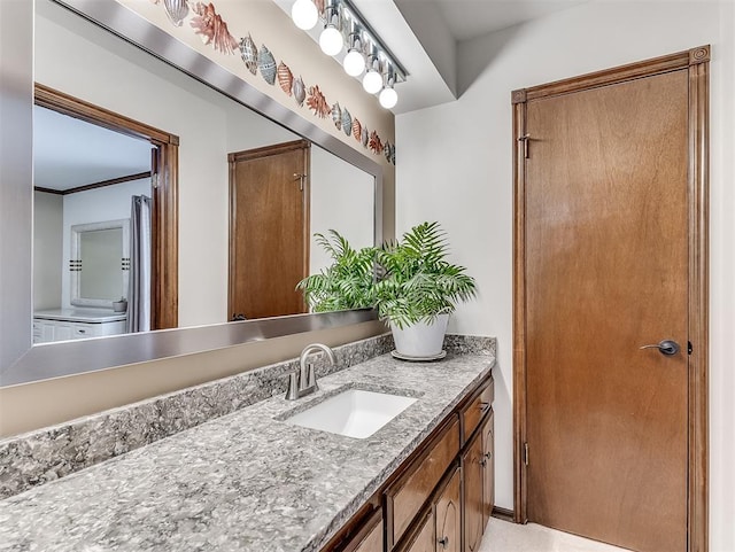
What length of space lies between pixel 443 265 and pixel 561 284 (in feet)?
1.83

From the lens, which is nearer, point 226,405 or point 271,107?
point 226,405

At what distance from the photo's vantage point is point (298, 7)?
1.35 metres

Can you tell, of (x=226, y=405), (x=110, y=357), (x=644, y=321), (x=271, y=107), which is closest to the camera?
(x=110, y=357)

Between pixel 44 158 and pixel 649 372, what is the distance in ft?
7.23

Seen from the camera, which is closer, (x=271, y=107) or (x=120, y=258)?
(x=120, y=258)

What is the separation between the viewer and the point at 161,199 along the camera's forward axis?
108cm

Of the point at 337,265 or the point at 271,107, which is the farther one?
the point at 337,265

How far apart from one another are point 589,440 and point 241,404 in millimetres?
1591

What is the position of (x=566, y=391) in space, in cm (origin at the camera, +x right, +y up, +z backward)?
(94, -55, -191)

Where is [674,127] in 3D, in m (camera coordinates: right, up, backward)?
(1.30, 0.63, -1.70)

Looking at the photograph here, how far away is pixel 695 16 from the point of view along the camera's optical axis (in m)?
1.67

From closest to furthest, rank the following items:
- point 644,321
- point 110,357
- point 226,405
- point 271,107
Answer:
point 110,357
point 226,405
point 271,107
point 644,321

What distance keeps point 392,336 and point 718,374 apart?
1.41 metres

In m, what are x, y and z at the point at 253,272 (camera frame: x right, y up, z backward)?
(-0.39, 0.01, -1.38)

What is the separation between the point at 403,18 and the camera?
5.15 ft

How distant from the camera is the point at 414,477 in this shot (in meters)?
1.03

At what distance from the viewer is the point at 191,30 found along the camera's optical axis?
115 centimetres

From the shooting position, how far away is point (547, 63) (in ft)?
6.45

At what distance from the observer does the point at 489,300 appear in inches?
82.2

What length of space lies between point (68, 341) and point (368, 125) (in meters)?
1.76

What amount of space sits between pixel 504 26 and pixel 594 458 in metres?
2.15

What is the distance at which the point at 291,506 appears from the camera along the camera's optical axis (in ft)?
2.34
